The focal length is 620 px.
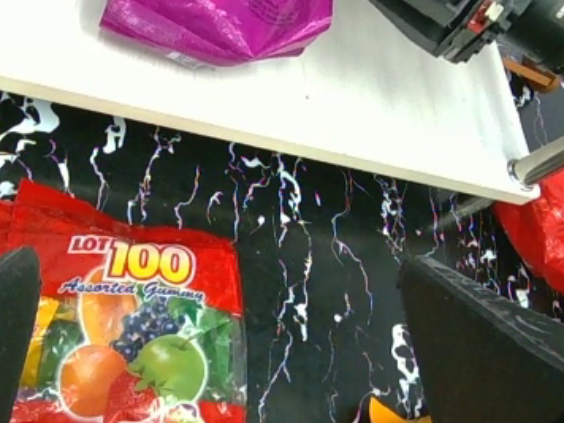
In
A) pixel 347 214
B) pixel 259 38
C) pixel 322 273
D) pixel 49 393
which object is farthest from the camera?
pixel 347 214

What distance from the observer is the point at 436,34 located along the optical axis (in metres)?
0.37

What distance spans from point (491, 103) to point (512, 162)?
5.9 cm

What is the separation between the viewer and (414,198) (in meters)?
0.56

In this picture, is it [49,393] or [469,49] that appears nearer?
[49,393]

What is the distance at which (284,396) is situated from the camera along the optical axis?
412mm

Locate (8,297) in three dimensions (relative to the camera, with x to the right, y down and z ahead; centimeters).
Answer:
(-5.5, 1.7, 12.1)

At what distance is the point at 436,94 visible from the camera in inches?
20.57

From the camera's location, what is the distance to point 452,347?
123 millimetres

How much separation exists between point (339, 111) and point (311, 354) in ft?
0.57

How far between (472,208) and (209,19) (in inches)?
13.18

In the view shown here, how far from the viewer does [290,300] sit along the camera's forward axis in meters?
0.45

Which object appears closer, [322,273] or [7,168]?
[7,168]

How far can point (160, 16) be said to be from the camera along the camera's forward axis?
1.104 ft

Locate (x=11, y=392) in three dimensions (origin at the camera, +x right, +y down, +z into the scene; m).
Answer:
(-0.056, 0.038, 0.125)

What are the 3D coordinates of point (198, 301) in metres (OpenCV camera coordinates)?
(-0.045, 0.048, 0.330)

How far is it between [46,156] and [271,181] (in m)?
0.17

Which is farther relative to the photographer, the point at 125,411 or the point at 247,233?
the point at 247,233

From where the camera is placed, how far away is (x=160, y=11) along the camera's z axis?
0.33 meters

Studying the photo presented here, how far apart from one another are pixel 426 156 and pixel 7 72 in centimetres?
30.7

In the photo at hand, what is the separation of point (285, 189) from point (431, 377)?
1.164ft

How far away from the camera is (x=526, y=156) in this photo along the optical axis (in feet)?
1.74

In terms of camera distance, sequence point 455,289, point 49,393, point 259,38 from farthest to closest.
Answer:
point 259,38 > point 49,393 > point 455,289
